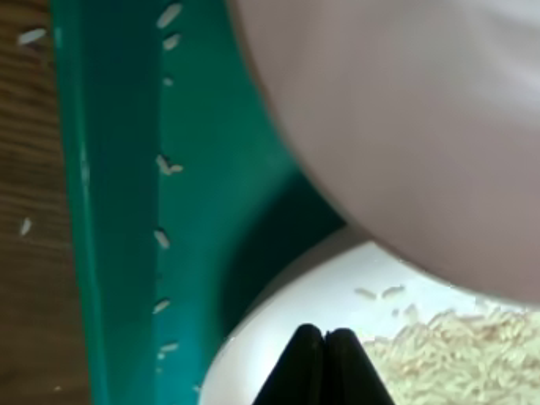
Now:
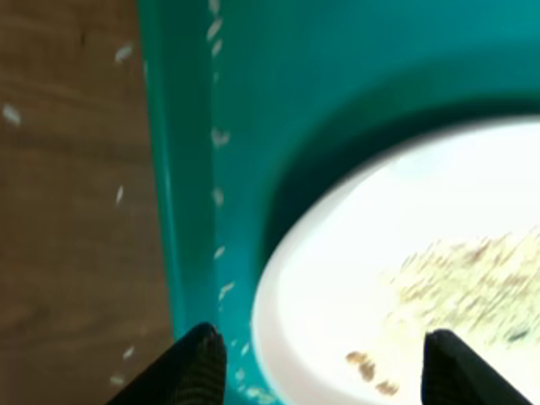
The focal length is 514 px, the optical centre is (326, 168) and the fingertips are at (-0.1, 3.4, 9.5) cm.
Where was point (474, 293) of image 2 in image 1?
[484, 376]
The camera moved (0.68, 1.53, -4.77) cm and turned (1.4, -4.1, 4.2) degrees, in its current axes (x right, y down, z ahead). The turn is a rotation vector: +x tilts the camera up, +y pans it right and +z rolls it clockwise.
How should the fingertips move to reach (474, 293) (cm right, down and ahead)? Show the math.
Same point in image 1: (484, 376)
Lens distortion: small
With the camera's turn undone = (484, 376) rotated by (-1.4, 4.1, -4.2) degrees = (543, 382)
Disparity in y = 382 - 293 = 89 px
Pixels from centre = 382 - 168 = 214 px
Depth = (focal length * move down - pixels from centre * move ahead) / disparity = (514 * 1.53 - 214 * (-4.77)) / 89 = (786.42 - (-1020.78)) / 89 = 1807.2 / 89 = 20.3 cm
Right of the camera = (x - centre x) * depth / focal length = (474 - 326) * 20.3 / 514 = 5.8 cm
Down from the camera = (y - centre y) * depth / focal length = (293 - 168) * 20.3 / 514 = 4.9 cm
From the fingertips = (right, down, depth) - fingertips = (5.8, 4.9, 20.3) - (-0.1, 3.4, 9.5) = (5.9, 1.5, 10.8) cm
Between the fingers? no
